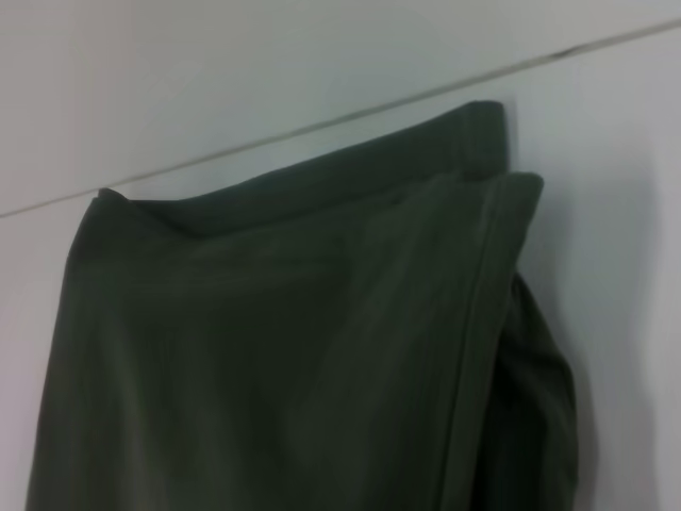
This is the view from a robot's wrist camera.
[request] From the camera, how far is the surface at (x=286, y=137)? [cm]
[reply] Roughly 36.4 centimetres.
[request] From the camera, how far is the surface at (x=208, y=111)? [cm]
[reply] Roughly 41.3 centimetres.
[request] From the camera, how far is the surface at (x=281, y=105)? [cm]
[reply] Roughly 37.7 centimetres.
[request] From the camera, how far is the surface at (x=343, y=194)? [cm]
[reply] Roughly 32.3 centimetres.
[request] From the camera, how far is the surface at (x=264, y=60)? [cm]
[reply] Roughly 40.1 centimetres.
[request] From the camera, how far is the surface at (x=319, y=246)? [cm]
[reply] Roughly 30.8 centimetres.
